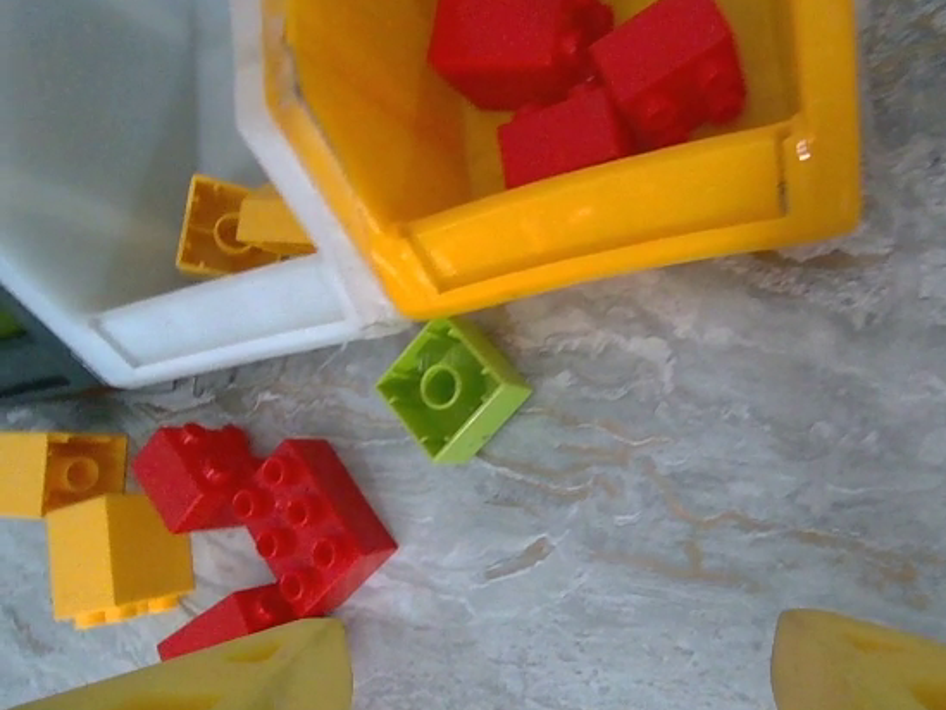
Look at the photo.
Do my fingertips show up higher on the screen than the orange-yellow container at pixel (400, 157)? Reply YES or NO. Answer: NO
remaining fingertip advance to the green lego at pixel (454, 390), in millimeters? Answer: 113 millimeters
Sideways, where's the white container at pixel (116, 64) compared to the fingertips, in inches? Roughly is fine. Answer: left 6 inches
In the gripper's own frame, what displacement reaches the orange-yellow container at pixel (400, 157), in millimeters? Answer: left 42 millimeters, up 52 millimeters, forward 120 millimeters
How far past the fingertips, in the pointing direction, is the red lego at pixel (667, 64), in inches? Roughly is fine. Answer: 4 inches
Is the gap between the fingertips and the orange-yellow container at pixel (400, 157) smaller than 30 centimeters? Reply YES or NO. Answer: YES
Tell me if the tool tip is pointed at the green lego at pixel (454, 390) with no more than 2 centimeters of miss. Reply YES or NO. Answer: NO
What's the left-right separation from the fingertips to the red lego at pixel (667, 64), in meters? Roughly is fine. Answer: right 0.03 meters
